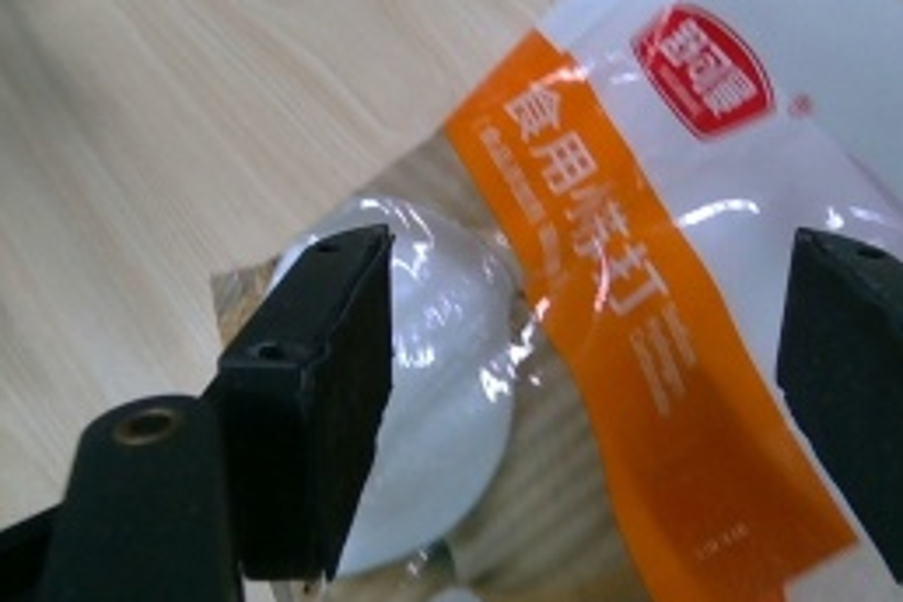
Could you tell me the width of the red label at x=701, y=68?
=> 2.0 centimeters
